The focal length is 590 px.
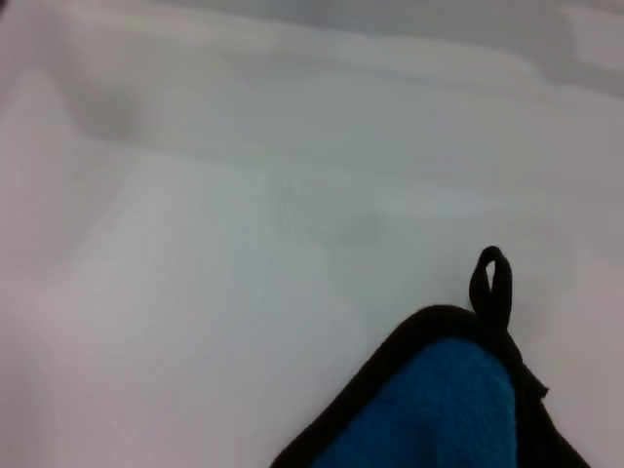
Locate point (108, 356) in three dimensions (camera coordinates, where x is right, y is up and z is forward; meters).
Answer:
(-0.074, -0.043, 0.210)

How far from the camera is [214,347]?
214 millimetres

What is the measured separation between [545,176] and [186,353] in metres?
0.167

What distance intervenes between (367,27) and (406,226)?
111mm

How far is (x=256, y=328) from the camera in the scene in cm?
21.8

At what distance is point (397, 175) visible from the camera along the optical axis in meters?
0.251

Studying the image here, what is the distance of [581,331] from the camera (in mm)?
226

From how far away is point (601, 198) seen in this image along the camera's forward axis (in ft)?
0.837

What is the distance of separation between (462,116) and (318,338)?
124mm

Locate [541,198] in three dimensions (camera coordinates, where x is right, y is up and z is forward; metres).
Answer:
(0.095, 0.016, 0.252)

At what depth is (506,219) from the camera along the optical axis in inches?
9.67

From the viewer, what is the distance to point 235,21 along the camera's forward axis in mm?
284

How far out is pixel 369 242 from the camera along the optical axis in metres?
0.236

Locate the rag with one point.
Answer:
(440,409)

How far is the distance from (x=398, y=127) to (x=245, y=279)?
9.8cm
